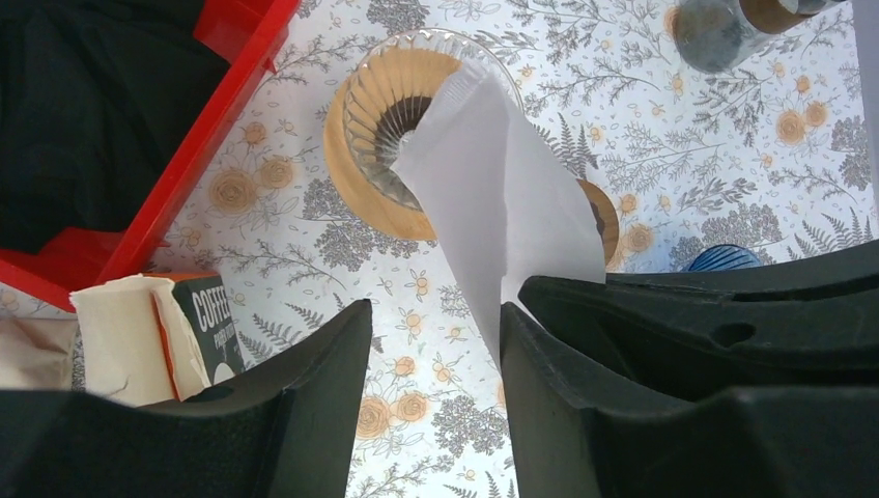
Prompt: How far must the arm move sideways so the gripper is aligned with the red tray at (x=86, y=258)? (Unit: cm)
Response: Left by 28.9 centimetres.

Prompt: Project the fingertip-to-red tray at (x=86, y=258) vector onto the approach axis: how long is it? (Unit: cm)
Response: Approx. 14.7 centimetres.

